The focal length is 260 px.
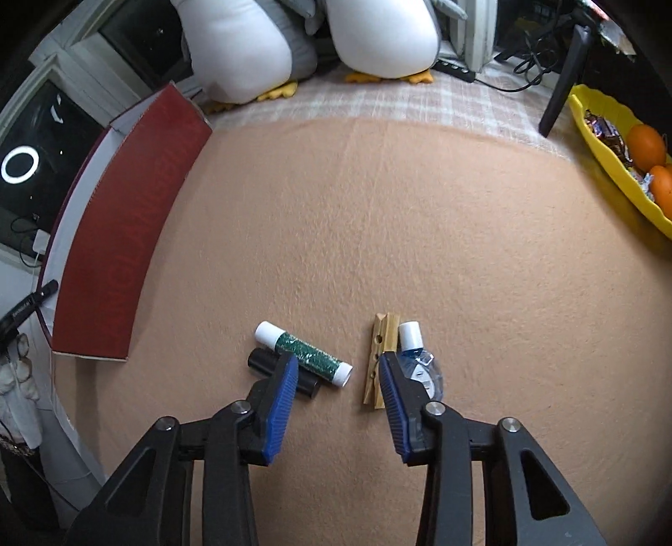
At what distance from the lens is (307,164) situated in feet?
0.70

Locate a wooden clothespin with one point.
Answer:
(379, 356)

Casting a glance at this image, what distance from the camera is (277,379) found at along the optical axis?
0.302ft

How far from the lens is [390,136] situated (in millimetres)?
203

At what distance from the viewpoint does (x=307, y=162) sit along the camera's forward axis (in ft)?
0.70

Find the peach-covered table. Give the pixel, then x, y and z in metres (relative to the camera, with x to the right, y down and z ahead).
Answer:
(378, 209), at (0.032, -0.062, 0.188)

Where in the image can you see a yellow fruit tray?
(608, 168)

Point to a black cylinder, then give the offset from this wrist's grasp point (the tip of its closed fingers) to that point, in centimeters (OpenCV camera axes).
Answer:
[263,360], offset (-5.1, 1.0, 3.8)

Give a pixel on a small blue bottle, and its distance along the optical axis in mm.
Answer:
[416, 356], 147 mm

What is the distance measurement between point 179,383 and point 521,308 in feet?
0.93

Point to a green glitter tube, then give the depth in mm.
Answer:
(305, 355), 161 mm

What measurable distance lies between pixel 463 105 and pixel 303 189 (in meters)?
0.20

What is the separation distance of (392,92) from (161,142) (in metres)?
0.26

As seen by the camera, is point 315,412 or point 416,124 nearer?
point 315,412

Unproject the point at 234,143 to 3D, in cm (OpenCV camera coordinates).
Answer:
(-11.9, -17.3, 24.9)

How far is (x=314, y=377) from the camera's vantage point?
159mm

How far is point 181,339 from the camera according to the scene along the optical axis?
7.95 inches

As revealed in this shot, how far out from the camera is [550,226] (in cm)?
15.3

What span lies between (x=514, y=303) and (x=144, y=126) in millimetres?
367

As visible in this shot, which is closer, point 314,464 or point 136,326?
point 314,464

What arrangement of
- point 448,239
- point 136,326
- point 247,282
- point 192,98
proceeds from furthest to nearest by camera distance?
point 192,98
point 136,326
point 247,282
point 448,239

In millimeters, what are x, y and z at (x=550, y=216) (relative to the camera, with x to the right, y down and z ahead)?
(178, -63, 154)

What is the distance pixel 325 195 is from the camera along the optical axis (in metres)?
0.20
